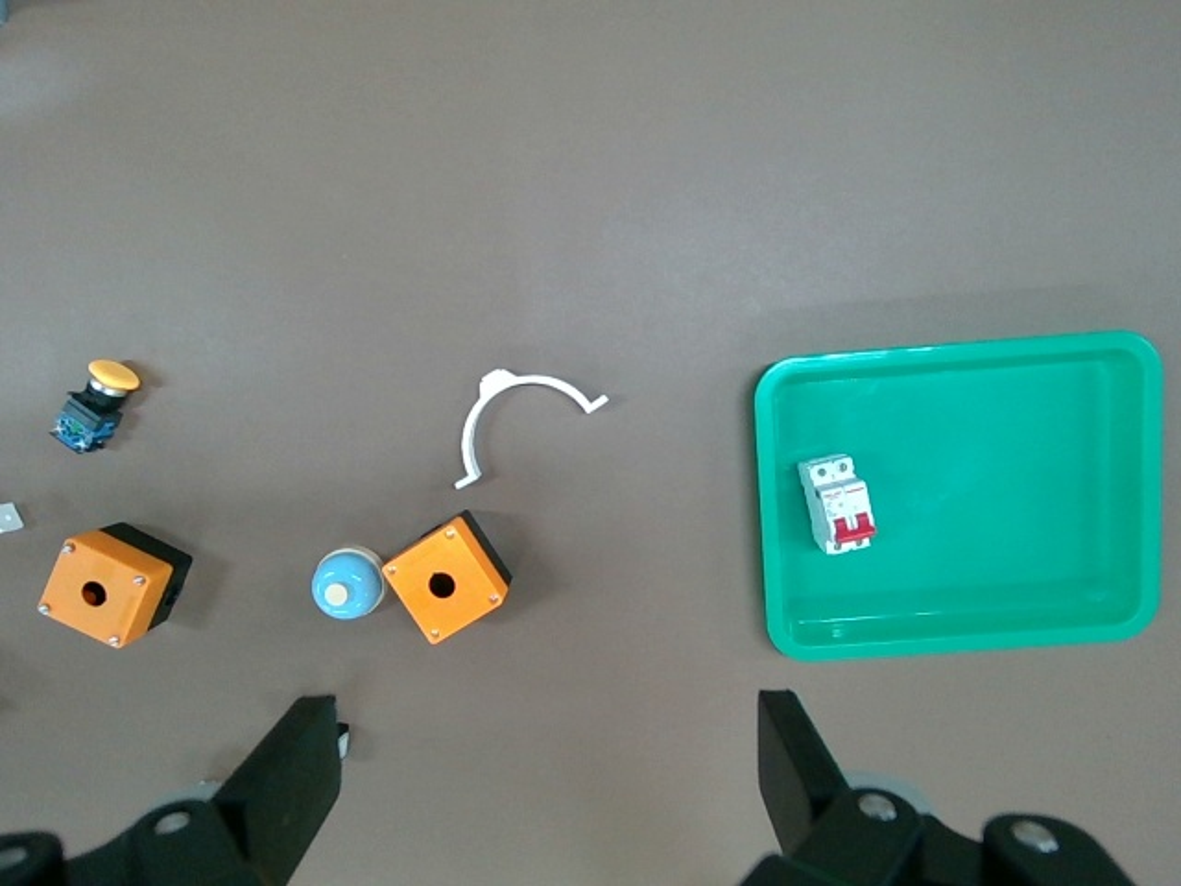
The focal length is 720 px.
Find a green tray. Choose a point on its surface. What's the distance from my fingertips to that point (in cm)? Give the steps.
Where the fingertips would meet: pixel (547, 706), depth ≈ 16.4 cm
Green tray: pixel (1006, 456), depth ≈ 61.5 cm
Ahead = object depth - fingertip depth = 61.5 - 16.4 = 45.1 cm
Right of the fingertips ≈ 36.8 cm
Down from the fingertips ≈ -5.0 cm
Distance = √(ahead² + right² + down²) = √(45.1² + 36.8² + (-5.0)²) = 58.4 cm
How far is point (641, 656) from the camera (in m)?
0.652
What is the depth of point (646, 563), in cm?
64.0
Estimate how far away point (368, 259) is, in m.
0.612
